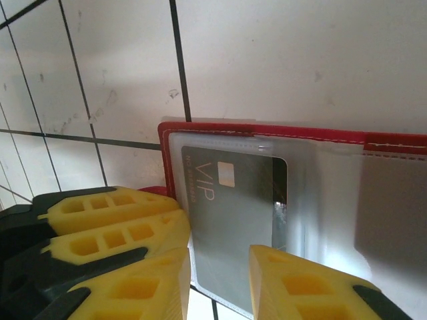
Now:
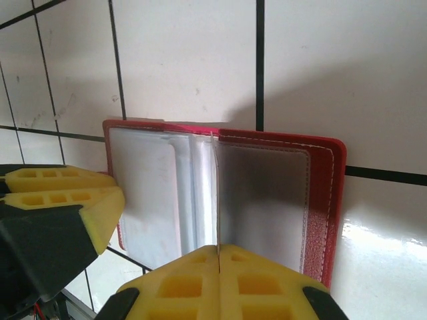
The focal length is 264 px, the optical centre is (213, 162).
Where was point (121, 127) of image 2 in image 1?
[185, 131]
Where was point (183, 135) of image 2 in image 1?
[291, 141]
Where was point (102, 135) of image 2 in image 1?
[157, 141]
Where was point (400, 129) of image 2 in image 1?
out of view
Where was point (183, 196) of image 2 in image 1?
[291, 226]
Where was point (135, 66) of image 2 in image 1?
[207, 46]
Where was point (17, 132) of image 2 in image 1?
[45, 139]
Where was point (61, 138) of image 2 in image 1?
[98, 145]
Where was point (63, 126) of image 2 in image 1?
[101, 131]
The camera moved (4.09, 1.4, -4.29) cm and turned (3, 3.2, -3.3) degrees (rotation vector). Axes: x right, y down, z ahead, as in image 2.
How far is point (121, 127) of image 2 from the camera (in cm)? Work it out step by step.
Match in image 1: (185, 131)
Lens distortion: small
Corrected for the turn = (185, 131) rotated by (-3, -3.2, 3.3) degrees = (172, 143)
Disparity in x = 172 - 121 = 51 px
Pixels from centre = 172 - 213 = -41 px
Depth = (focal length · move right - pixels from centre · move ahead) / disparity = (264 · 4.09 - (-41) · (-4.29)) / 51 = (1079.76 - 175.89) / 51 = 903.87 / 51 = 17.7 cm
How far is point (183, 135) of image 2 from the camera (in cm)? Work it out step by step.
Match in image 1: (291, 141)
Lens distortion: small
Corrected for the turn = (291, 141) rotated by (-3, -3.2, 3.3) degrees = (276, 159)
Disparity in x = 276 - 183 = 93 px
Pixels from centre = 276 - 213 = 63 px
Depth = (focal length · move right - pixels from centre · move ahead) / disparity = (264 · 4.09 - 63 · (-4.29)) / 93 = (1079.76 - (-270.27)) / 93 = 1350.03 / 93 = 14.5 cm
